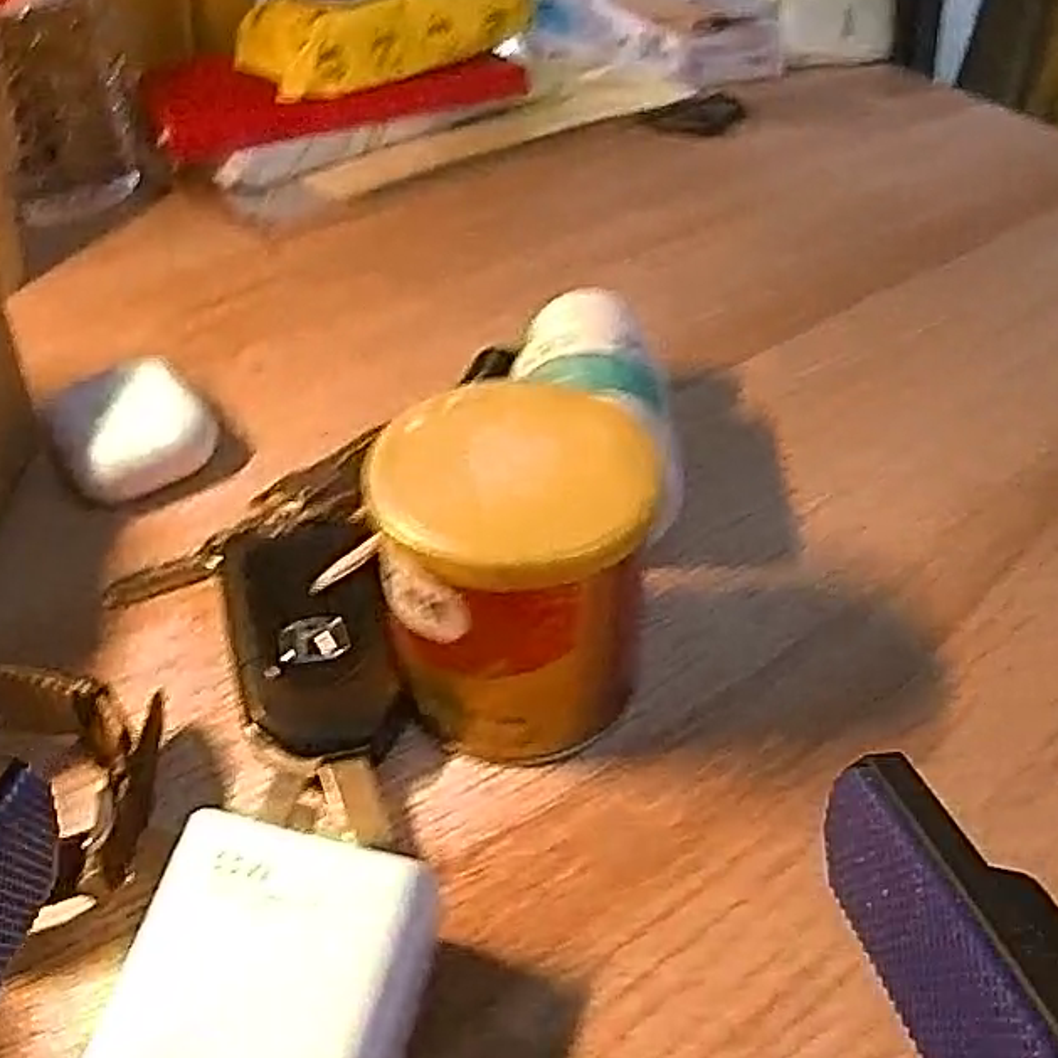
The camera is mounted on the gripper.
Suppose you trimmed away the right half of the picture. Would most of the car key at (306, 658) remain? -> Yes.
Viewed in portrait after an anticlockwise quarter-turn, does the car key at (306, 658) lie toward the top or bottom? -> Bottom.
